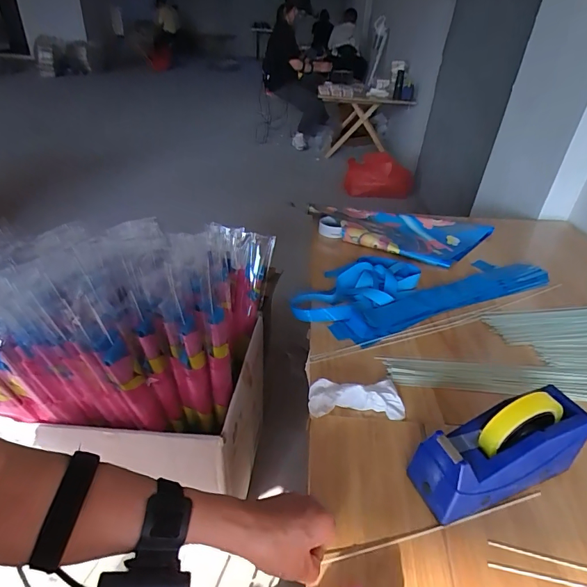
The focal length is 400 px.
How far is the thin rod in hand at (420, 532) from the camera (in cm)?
44.6
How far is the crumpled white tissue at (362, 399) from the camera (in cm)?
57.9
